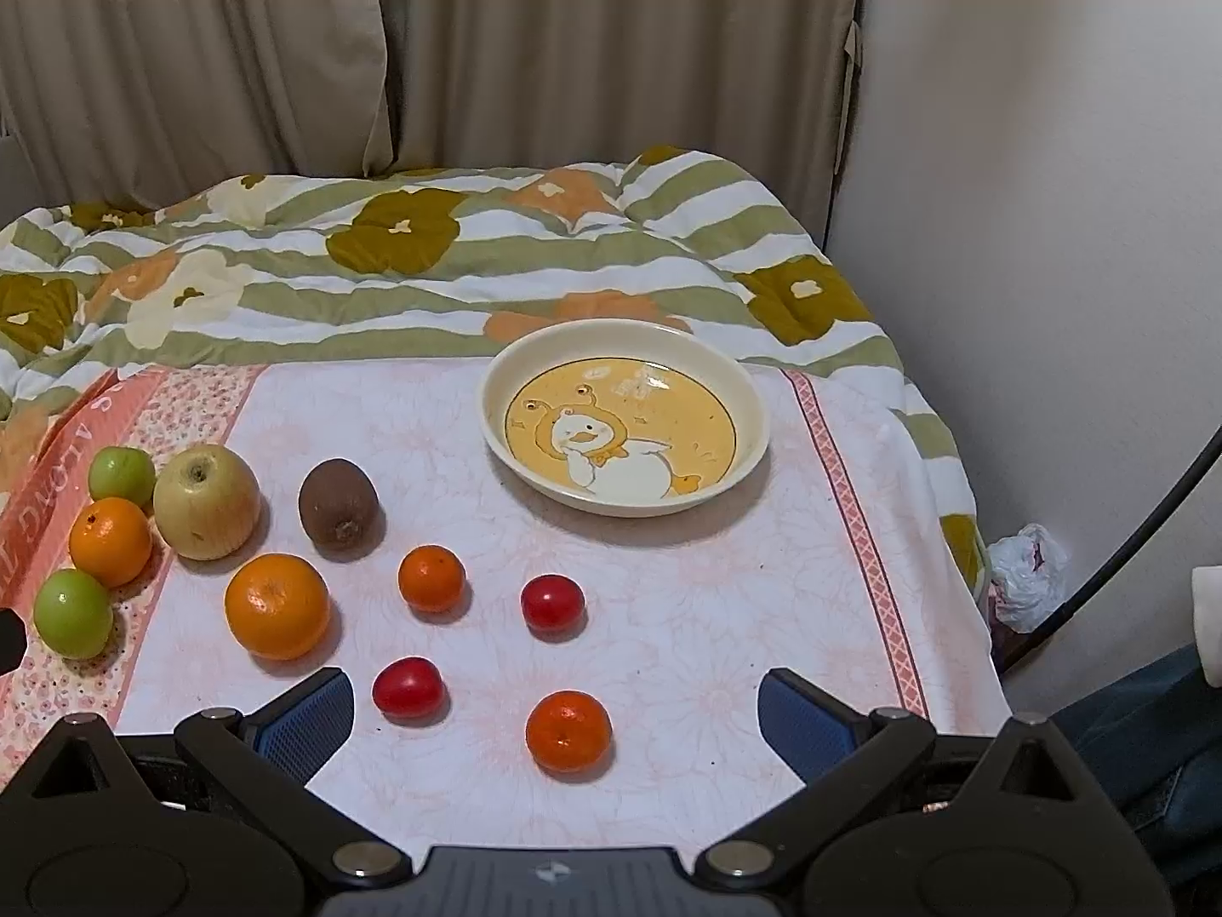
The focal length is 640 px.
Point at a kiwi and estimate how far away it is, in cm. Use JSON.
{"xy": [338, 501], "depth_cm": 35.8}
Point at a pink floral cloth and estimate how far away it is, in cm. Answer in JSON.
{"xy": [678, 614], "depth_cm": 35.1}
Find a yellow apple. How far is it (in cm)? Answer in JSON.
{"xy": [206, 503], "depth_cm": 33.8}
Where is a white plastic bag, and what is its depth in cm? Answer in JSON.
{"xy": [1031, 575], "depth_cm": 67.5}
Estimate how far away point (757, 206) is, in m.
1.01
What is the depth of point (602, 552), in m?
0.38
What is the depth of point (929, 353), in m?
1.00
